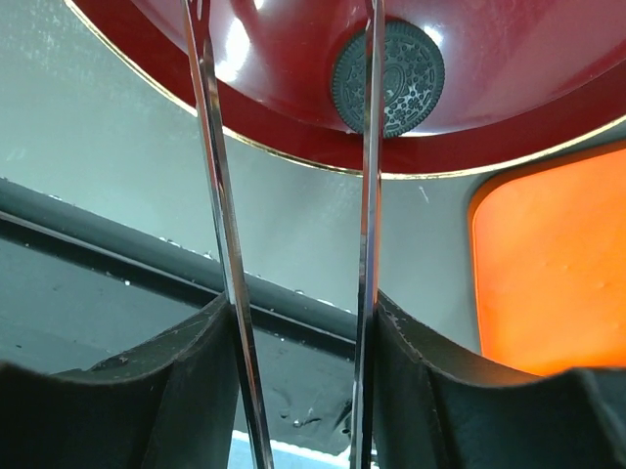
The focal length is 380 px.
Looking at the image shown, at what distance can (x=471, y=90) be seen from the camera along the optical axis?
0.548ft

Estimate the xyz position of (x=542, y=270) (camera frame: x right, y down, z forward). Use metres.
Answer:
(0.136, 0.019, 0.226)

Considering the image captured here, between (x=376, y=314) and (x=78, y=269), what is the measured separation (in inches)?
7.75

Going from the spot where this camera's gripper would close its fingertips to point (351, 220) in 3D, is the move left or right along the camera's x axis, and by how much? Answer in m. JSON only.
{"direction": "right", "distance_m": 0.025}

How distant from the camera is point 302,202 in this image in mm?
204

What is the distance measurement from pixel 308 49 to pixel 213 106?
6.5cm

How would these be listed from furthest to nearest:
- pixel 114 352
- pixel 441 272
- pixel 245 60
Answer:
pixel 114 352 → pixel 441 272 → pixel 245 60

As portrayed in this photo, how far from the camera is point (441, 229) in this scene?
212 millimetres

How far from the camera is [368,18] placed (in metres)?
0.148

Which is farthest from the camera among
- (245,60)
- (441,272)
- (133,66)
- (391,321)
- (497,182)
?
(441,272)

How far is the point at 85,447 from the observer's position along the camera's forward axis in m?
0.045

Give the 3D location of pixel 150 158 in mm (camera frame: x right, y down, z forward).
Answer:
(-81, -39, 190)

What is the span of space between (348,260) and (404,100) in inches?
3.88

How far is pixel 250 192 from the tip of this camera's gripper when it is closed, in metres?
0.073

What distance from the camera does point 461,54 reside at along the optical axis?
15.9 cm

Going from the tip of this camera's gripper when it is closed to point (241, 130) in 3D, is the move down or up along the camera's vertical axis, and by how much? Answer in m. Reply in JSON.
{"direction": "up", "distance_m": 0.064}

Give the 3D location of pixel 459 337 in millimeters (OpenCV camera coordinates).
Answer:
(100, 68, 261)

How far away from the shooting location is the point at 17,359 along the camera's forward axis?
26.3 centimetres

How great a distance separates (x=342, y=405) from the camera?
0.295 meters

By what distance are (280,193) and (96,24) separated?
104mm

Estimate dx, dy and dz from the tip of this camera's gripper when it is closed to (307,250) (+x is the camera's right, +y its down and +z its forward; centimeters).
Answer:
(0.1, -1.3, 7.2)

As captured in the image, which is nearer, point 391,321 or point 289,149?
point 391,321

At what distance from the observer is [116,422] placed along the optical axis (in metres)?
0.051

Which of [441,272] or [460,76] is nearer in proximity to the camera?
[460,76]

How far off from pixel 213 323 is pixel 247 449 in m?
0.287

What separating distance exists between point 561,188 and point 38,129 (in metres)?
0.262

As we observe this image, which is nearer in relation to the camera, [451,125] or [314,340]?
[451,125]
